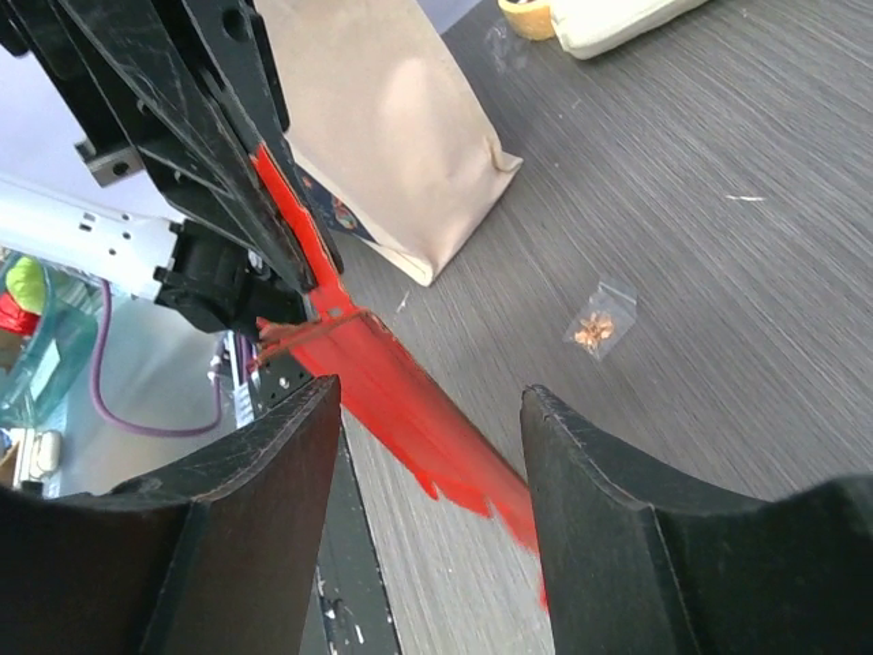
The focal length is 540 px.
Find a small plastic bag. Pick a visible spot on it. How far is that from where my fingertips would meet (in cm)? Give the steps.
Where the fingertips would meet: pixel (428, 391), depth: about 14.9 cm
Small plastic bag: pixel (607, 317), depth: about 39.4 cm
Ahead = object depth - fingertip depth = 39.4 - 14.9 = 24.5 cm
Right of the fingertips: about 12.8 cm
Down from the fingertips: about -2.5 cm
Total distance = sqrt(ahead^2 + right^2 + down^2) = sqrt(24.5^2 + 12.8^2 + (-2.5)^2) = 27.8 cm
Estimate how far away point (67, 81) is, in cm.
16.7
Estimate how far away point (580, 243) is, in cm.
43.1
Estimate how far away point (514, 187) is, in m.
0.491
